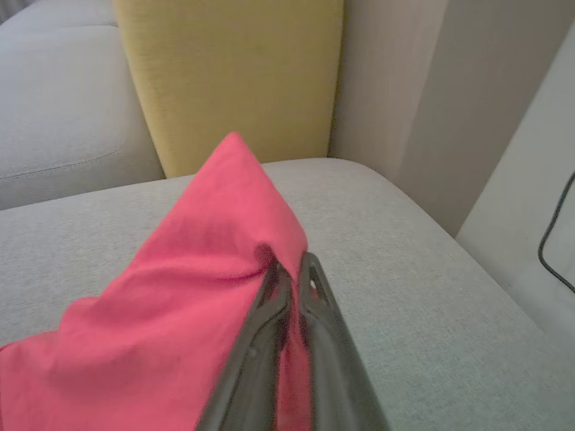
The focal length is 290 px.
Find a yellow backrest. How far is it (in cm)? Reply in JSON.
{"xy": [233, 58], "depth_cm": 39.0}
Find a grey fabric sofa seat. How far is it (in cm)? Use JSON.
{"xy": [468, 369], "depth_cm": 20.3}
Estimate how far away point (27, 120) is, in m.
0.491
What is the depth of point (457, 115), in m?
0.416
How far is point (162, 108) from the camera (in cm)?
42.0
